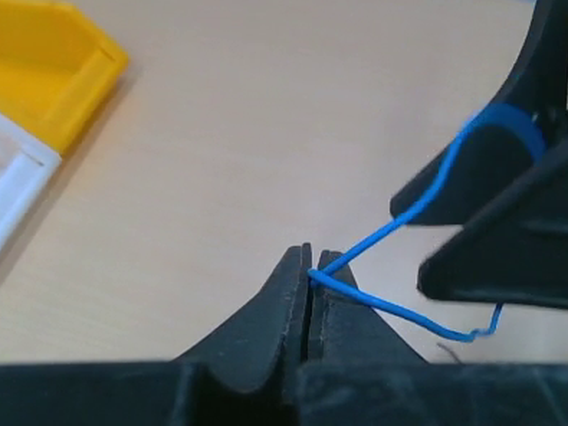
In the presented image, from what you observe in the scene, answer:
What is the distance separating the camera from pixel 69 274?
1.473ft

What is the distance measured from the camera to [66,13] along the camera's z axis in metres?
0.50

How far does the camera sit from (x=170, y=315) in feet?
1.39

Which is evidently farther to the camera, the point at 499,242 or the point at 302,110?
the point at 302,110

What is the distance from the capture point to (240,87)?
0.54 metres

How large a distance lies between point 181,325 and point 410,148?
9.42 inches

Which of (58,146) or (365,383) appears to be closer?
(365,383)

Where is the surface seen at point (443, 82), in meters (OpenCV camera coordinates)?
(0.153, -0.124, 0.522)

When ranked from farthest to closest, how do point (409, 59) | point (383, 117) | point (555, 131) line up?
point (409, 59), point (383, 117), point (555, 131)

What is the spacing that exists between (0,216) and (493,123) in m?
0.37

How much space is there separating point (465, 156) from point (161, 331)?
267mm

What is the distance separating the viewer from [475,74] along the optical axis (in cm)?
52.6

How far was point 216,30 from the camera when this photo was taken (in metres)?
0.58

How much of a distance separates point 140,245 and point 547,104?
32.6 cm

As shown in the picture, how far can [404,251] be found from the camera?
1.419 ft

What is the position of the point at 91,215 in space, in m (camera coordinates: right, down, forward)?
(-0.156, 0.001, 0.476)

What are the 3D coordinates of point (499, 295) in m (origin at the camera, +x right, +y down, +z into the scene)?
(0.065, 0.025, 0.165)

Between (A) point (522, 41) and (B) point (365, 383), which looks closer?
(B) point (365, 383)

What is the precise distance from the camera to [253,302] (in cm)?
10.6

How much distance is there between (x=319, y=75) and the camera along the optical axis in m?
0.54

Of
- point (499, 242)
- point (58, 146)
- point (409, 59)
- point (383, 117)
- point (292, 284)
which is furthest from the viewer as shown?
point (409, 59)

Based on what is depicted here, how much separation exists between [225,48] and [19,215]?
25.0cm

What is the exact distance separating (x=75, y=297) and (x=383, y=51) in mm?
357
